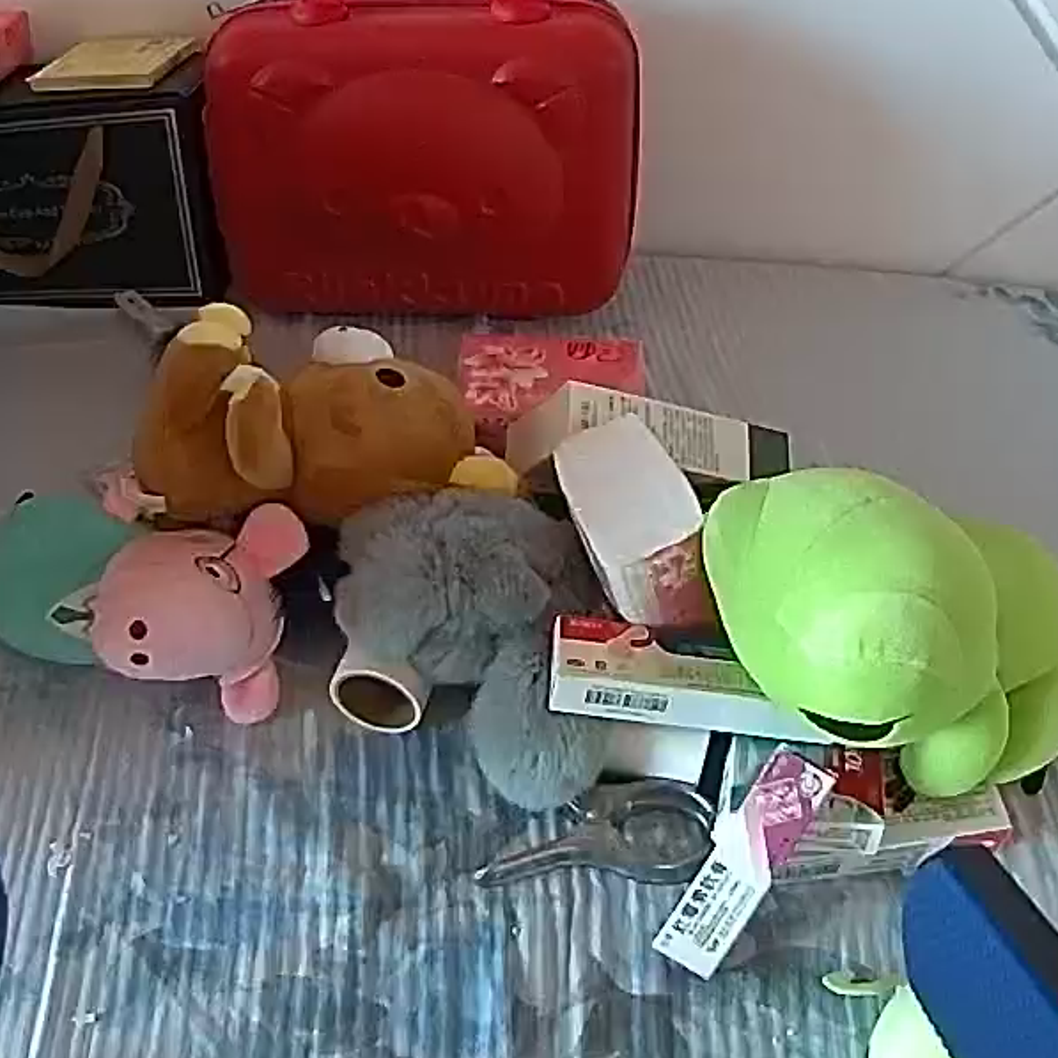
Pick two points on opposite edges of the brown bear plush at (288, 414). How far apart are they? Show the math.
Physical size: about 16.1 cm
Opposite edges: (143, 411), (471, 420)
Size in the image = sqrt((471 - 143)^2 + (420 - 411)^2) = 328 px
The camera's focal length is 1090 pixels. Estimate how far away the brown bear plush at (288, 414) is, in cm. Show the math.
Depth = focal length * physical size / size in the image = 1090 * 16.1 / 328 = 53.5 cm
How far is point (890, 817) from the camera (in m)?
0.449
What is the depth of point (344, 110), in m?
0.673
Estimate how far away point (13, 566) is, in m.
0.533
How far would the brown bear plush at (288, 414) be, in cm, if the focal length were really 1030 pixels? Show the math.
Depth = focal length * physical size / size in the image = 1030 * 16.1 / 328 = 50.6 cm
